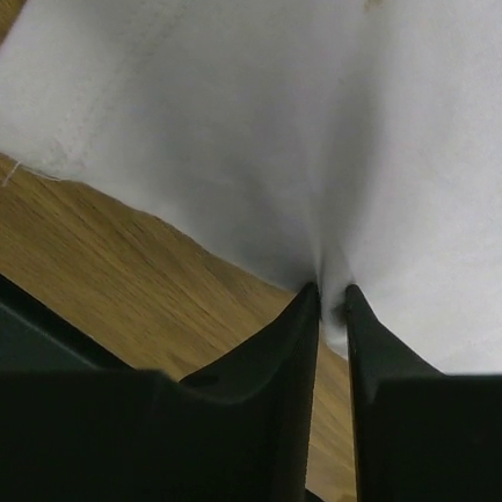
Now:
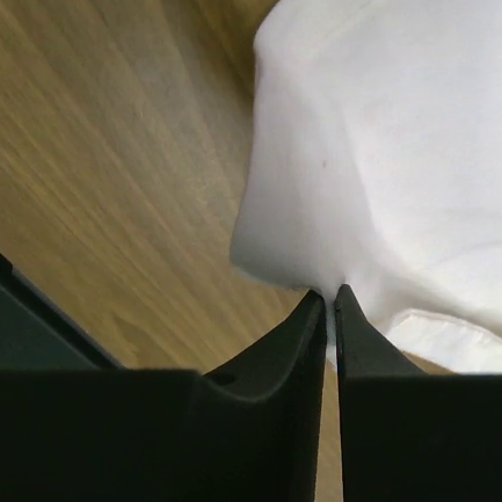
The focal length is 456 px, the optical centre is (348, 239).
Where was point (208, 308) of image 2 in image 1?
hidden
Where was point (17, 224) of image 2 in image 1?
[31, 251]
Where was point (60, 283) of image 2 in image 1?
[100, 320]
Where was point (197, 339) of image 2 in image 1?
hidden
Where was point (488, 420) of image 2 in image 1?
on the gripper
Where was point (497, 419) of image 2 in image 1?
on the gripper
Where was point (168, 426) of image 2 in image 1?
on the gripper
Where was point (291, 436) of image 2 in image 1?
on the gripper
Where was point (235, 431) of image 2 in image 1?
on the gripper
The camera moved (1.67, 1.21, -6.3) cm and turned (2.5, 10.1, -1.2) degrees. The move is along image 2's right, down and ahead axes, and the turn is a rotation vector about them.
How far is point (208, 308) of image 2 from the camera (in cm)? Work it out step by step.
Same point in image 1: hidden, so can't triangulate
Depth by eye ≈ 22.6 cm
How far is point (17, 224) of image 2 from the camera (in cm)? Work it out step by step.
Same point in image 1: (31, 251)
Lens distortion: small
Without the rotation = (31, 251) rotated by (-2.5, -10.1, 1.2) degrees = (-108, 266)
Shift in x = -108 - 17 = -125 px
Pixels from centre = -108 - 348 = -456 px
Depth = (focal length * move right - pixels from centre * move ahead) / shift = (456 * 1.67 - (-456) * (-6.3)) / (-125) = (761.52 - 2872.8) / (-125) = -2111.28 / (-125) = 16.9 cm
